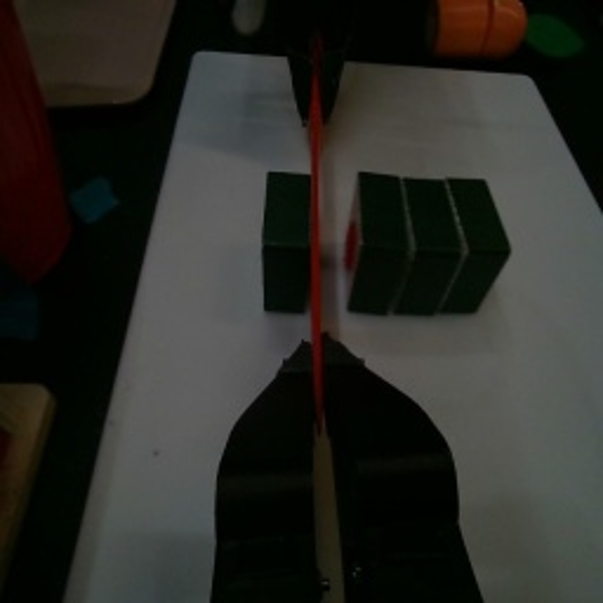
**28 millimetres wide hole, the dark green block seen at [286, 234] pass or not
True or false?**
True.

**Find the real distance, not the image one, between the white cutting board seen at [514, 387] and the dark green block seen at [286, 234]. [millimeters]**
111 millimetres.

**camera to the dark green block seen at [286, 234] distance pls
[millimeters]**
140 millimetres.

